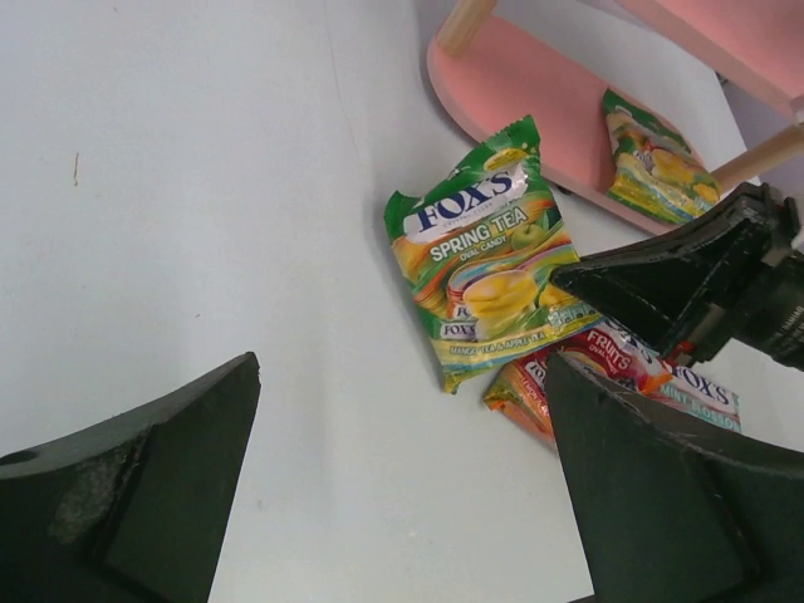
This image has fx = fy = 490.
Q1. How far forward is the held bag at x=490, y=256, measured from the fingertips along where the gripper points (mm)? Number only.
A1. 167

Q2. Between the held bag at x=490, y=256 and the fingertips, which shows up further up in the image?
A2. the held bag at x=490, y=256

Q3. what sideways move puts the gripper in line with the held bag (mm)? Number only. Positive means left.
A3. -62

